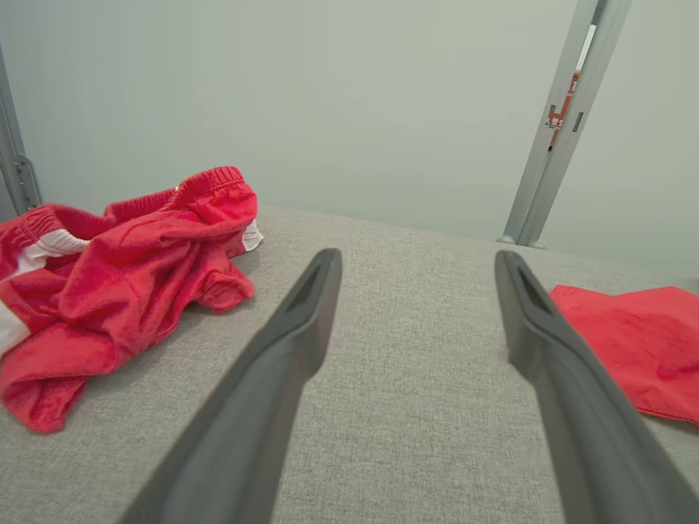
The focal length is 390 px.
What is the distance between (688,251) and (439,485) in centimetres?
82.1

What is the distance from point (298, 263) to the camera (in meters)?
0.358

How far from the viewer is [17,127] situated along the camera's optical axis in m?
0.797

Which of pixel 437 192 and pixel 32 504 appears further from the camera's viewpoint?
pixel 437 192

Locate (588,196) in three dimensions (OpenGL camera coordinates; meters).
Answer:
(0.455, 0.124, -0.676)

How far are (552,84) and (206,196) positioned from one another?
0.580 meters

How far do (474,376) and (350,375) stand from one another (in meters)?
0.084

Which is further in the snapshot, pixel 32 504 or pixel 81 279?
pixel 81 279

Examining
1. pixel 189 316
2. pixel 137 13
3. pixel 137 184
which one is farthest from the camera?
pixel 137 184

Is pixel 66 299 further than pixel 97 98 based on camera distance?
No

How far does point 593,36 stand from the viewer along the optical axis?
55.1cm

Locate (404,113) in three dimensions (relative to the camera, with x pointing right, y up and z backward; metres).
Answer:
(0.097, 0.261, -0.661)

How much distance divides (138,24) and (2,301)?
62.8 cm

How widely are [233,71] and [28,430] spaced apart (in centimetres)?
61.6

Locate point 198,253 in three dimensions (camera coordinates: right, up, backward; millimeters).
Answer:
(-106, 6, -291)

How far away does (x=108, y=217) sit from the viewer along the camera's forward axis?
312 mm

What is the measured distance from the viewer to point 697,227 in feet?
2.178

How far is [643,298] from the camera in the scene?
0.985ft

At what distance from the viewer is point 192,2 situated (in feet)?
2.066

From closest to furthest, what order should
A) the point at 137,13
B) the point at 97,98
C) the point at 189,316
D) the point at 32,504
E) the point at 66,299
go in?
the point at 32,504 < the point at 66,299 < the point at 189,316 < the point at 137,13 < the point at 97,98

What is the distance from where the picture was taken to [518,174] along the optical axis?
68.0 cm

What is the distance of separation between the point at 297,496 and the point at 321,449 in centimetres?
2.5

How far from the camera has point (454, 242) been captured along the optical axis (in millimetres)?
438
